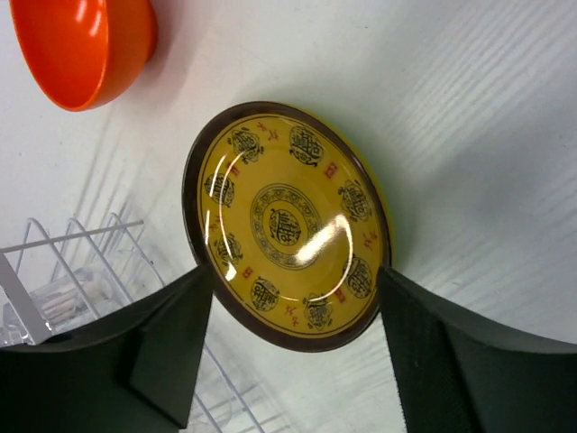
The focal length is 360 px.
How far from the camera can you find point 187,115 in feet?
0.827

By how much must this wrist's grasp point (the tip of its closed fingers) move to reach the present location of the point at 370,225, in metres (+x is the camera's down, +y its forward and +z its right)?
(-0.016, 0.026, 0.038)

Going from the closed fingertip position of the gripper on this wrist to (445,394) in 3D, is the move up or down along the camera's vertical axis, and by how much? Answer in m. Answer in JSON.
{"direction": "down", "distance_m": 0.022}

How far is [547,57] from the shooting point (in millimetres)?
135

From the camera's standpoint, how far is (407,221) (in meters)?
0.183

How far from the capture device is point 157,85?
261 millimetres

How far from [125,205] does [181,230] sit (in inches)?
3.10

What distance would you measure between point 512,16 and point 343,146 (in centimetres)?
8.2

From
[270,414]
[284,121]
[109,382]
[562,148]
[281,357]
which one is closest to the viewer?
[109,382]

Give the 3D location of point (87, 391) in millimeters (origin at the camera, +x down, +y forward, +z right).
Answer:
(31, 63, -38)

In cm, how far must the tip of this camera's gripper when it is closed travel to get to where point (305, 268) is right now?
6.8

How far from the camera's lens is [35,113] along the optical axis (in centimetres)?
37.8

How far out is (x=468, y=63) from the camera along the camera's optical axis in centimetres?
15.0

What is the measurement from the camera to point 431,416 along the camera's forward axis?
91 mm

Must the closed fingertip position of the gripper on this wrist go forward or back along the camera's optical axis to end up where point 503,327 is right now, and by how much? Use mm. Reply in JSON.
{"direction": "back", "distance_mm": 65}

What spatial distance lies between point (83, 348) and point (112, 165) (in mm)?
294

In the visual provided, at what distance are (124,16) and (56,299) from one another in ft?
0.629

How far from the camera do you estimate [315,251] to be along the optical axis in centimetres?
20.8

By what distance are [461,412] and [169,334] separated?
0.077m

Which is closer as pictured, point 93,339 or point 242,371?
point 93,339

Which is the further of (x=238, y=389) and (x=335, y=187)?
(x=238, y=389)

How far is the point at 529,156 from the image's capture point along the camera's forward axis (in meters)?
0.146

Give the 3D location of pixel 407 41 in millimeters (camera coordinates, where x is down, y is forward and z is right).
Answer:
(-83, 161, 51)

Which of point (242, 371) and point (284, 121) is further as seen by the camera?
point (242, 371)

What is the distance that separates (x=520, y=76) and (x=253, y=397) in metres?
0.287

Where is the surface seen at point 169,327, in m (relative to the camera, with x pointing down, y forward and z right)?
(0.030, 0.101, -0.036)

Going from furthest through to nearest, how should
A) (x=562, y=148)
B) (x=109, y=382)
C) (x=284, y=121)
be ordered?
(x=284, y=121), (x=562, y=148), (x=109, y=382)
